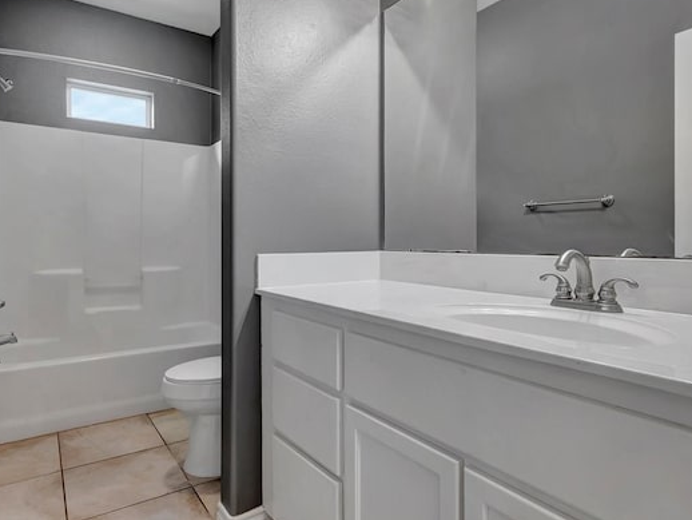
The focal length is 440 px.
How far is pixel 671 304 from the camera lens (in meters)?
1.08

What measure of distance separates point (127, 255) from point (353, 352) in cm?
238

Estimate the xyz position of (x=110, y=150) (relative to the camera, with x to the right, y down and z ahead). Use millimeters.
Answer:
(-1564, -727, 2812)

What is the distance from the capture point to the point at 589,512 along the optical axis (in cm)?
66

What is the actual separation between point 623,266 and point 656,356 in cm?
55

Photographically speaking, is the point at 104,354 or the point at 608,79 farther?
the point at 104,354

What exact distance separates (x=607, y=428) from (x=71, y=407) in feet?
8.46

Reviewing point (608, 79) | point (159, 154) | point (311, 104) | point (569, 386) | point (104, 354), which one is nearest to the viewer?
point (569, 386)

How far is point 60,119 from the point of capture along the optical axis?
9.47ft

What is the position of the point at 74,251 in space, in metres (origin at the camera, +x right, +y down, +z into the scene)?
(-1.75, -0.05, 2.75)

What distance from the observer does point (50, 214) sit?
266 cm

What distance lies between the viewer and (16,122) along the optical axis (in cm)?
275

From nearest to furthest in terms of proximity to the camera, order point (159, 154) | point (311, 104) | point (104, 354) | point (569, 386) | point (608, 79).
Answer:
point (569, 386) → point (608, 79) → point (311, 104) → point (104, 354) → point (159, 154)

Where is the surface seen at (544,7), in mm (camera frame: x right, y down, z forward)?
(599, -767, 1322)

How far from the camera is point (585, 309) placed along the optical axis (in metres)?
1.13

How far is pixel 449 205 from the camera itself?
1.64 meters

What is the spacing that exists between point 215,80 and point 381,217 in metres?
2.40

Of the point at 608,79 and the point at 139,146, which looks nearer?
the point at 608,79

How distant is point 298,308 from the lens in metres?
1.31

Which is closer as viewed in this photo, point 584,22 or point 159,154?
point 584,22

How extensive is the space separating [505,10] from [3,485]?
2.62 meters

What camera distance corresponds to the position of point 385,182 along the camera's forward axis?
1.82m

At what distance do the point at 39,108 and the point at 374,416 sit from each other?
308cm
